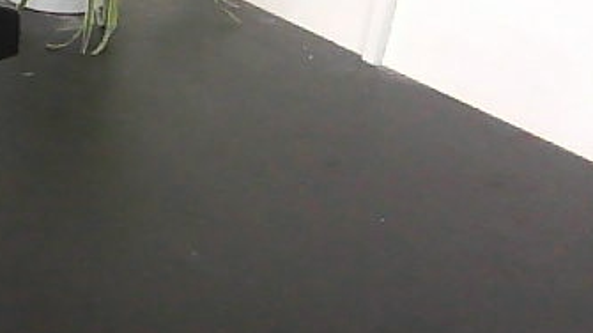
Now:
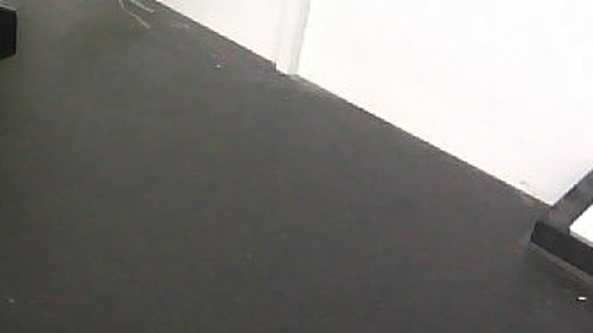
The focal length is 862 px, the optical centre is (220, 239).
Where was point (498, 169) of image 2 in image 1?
[583, 149]
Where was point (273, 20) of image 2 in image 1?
[360, 15]
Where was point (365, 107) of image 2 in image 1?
[451, 94]
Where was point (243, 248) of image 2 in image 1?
[374, 214]
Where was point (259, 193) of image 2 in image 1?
[376, 168]
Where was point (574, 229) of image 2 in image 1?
out of view
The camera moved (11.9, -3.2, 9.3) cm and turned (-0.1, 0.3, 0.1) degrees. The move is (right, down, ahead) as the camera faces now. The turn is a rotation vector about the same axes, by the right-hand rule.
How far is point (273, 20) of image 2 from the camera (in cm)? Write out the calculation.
Match in image 1: (360, 15)
Lens distortion: small
Corrected for the turn = (360, 15) rotated by (0.1, -0.3, -0.1) degrees = (355, 13)
Parallax in x = 355 − 273 = 82 px
Pixels from centre = 355 − 220 = 135 px
Depth = (focal length × move right − pixels from centre × move ahead) ÷ parallax = (862 × 11.9 − 135 × 9.3) ÷ 82 = (10257.8 − 1255.5) ÷ 82 = 9002.3 ÷ 82 = 109.8 cm
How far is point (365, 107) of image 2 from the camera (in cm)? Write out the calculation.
Match in image 1: (451, 94)
Lens distortion: small
Corrected for the turn = (451, 94) rotated by (0.1, -0.3, -0.1) degrees = (446, 92)
Parallax in x = 446 − 365 = 81 px
Pixels from centre = 446 − 220 = 226 px
Depth = (focal length × move right − pixels from centre × move ahead) ÷ parallax = (862 × 11.9 − 226 × 9.3) ÷ 81 = (10257.8 − 2101.8) ÷ 81 = 8156 ÷ 81 = 100.7 cm
